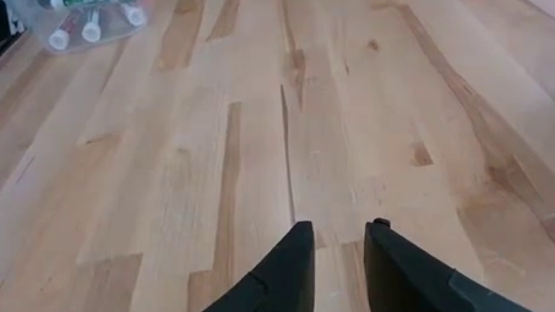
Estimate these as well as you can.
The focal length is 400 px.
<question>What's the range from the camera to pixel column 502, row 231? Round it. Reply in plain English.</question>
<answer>Approximately 19 cm.</answer>
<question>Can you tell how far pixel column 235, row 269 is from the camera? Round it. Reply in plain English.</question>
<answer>That's 21 cm.</answer>
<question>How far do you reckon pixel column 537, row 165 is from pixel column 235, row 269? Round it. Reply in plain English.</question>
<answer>It comes to 17 cm.</answer>
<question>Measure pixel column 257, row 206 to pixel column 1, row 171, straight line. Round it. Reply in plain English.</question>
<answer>The distance is about 23 cm.</answer>
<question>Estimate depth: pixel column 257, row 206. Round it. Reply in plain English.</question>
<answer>About 24 cm from the camera.</answer>
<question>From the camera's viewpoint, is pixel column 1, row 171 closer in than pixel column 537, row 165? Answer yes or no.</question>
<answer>No.</answer>
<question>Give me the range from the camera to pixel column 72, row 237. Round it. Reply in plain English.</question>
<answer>Roughly 26 cm from the viewpoint.</answer>
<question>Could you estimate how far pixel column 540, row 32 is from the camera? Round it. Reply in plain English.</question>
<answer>About 30 cm from the camera.</answer>
